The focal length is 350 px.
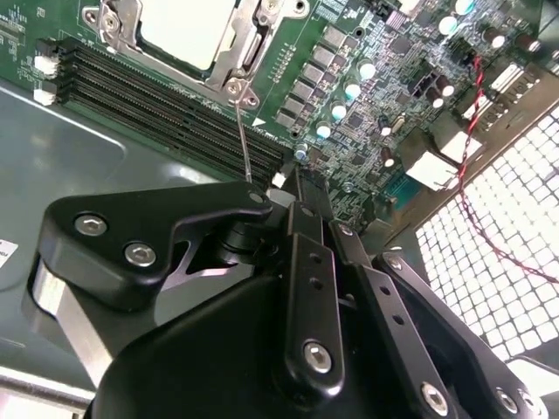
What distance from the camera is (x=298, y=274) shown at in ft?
0.279

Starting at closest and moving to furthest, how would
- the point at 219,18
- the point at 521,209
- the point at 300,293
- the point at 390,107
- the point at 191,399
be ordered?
1. the point at 191,399
2. the point at 300,293
3. the point at 521,209
4. the point at 219,18
5. the point at 390,107

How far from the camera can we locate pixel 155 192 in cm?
9.4

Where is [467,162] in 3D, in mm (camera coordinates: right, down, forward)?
(100, -23, 182)

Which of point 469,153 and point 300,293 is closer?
point 300,293

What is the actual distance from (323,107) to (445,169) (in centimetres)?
7.5

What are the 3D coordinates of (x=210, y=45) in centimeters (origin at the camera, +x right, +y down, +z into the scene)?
(-3.5, -8.2, 17.6)

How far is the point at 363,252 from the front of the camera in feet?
0.393

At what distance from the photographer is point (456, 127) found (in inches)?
6.97

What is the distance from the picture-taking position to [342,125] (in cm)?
20.5

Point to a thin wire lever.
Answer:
[242,131]

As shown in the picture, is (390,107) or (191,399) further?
(390,107)

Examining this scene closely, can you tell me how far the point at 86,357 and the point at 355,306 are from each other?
0.211 ft

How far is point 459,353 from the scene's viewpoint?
93 millimetres

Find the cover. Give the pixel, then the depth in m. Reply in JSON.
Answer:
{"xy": [246, 44], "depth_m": 0.175}

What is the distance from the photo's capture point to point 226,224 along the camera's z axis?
10.7 cm

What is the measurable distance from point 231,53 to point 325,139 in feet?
0.242

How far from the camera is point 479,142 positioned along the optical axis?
0.573 feet

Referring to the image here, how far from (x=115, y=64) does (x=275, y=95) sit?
0.092 m
